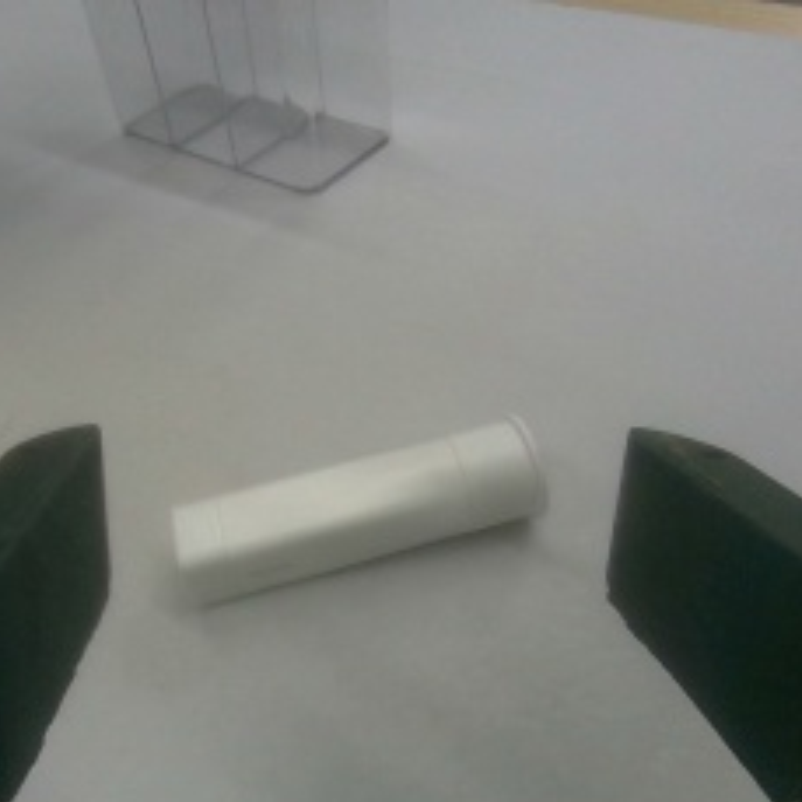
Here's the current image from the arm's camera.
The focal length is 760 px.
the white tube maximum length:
9 centimetres.
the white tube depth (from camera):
18 centimetres.
